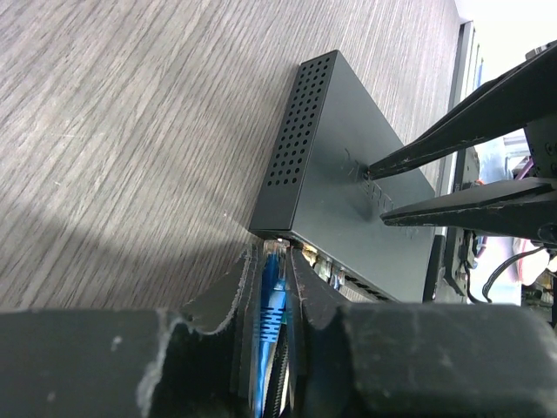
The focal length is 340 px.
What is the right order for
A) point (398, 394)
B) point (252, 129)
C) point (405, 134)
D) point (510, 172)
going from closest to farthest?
point (398, 394) < point (252, 129) < point (405, 134) < point (510, 172)

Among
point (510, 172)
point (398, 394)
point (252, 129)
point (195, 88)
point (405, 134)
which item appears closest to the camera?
point (398, 394)

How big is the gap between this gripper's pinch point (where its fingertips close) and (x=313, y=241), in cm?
1.9

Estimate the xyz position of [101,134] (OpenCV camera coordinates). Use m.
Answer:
(-0.057, -0.024, 0.108)

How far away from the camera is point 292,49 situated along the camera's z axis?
7.24 inches

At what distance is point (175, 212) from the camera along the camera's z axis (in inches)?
4.99

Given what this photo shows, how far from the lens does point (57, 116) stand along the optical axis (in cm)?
9.9

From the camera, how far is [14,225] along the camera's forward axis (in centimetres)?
9.0

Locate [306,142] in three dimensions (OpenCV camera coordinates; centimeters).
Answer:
(1.2, -3.1, 15.4)

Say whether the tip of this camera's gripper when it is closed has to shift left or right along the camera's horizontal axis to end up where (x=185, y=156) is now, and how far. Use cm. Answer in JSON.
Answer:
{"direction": "left", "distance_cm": 3.3}

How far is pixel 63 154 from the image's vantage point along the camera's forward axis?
100mm

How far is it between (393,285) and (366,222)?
5.1cm

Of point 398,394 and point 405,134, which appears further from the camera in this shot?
point 405,134

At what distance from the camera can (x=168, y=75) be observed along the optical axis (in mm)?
127

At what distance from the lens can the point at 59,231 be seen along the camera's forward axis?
9.8 cm

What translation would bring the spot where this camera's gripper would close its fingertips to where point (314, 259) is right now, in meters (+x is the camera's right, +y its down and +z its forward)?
(0.020, 0.004, 0.011)

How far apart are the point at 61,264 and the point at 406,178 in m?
0.203

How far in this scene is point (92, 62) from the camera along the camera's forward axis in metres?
0.107

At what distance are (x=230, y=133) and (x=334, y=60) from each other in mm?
67

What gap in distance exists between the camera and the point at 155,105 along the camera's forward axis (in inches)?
4.82

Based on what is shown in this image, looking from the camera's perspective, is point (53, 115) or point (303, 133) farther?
point (303, 133)

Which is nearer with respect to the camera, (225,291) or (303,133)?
(225,291)

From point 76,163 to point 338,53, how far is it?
13.1cm

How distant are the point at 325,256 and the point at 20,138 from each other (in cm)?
12.1

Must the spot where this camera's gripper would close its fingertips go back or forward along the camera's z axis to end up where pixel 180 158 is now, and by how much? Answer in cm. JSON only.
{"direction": "back", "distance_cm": 2.0}

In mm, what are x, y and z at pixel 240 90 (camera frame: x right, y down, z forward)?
(-17, -55, 154)

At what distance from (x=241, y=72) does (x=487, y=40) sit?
0.563 metres
